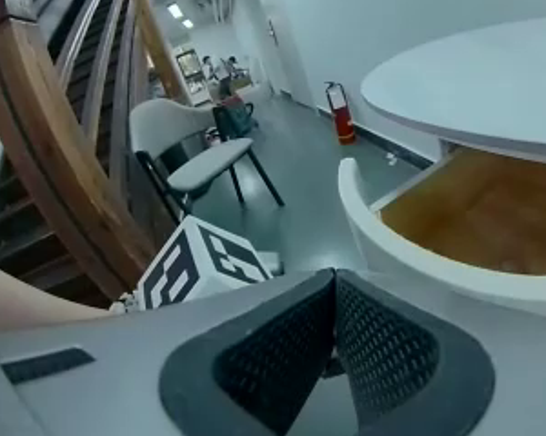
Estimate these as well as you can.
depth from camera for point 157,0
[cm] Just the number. 366
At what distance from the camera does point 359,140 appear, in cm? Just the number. 184
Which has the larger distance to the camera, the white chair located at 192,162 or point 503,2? white chair located at 192,162
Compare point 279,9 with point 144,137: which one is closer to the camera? point 144,137
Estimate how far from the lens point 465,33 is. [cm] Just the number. 37
